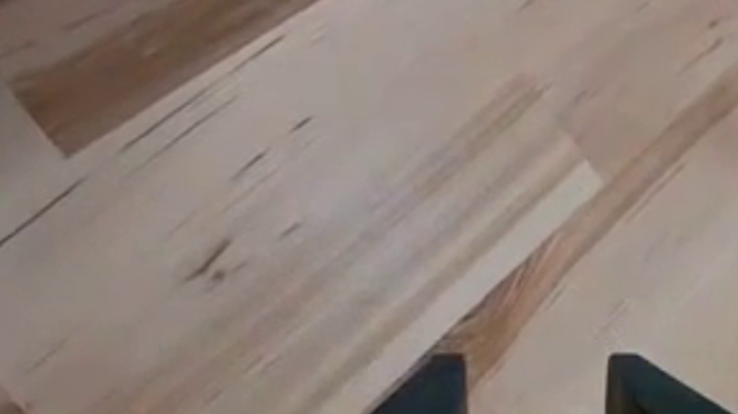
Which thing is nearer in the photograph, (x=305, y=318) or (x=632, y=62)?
(x=305, y=318)

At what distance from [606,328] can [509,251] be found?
37mm

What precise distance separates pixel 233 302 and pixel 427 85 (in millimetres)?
79

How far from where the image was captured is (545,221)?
0.230 m

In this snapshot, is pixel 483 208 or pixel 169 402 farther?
pixel 483 208

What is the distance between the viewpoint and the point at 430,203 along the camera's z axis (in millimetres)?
220

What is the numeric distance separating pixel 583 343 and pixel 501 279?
30mm

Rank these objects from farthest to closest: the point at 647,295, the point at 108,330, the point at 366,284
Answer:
the point at 647,295 → the point at 366,284 → the point at 108,330

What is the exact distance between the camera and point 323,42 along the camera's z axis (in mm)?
221

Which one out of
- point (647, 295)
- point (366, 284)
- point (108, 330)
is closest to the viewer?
point (108, 330)

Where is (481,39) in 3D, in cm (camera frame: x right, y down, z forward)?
(3.3, -4.7, 23.7)

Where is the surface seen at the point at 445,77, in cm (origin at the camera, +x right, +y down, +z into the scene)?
(2.2, -3.5, 23.0)

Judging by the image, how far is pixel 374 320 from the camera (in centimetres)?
20.8

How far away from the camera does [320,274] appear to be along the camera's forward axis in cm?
20.7

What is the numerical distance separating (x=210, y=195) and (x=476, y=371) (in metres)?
0.080

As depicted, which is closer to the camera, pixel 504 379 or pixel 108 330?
pixel 108 330

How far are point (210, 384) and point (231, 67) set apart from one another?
0.077 meters

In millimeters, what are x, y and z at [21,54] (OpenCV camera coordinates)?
(-77, -34, 198)

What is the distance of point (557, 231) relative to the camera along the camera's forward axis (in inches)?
9.08

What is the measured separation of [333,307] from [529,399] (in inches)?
2.32

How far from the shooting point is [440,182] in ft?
0.730

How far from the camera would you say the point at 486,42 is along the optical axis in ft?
0.778

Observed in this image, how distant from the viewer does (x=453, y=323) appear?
0.215 m
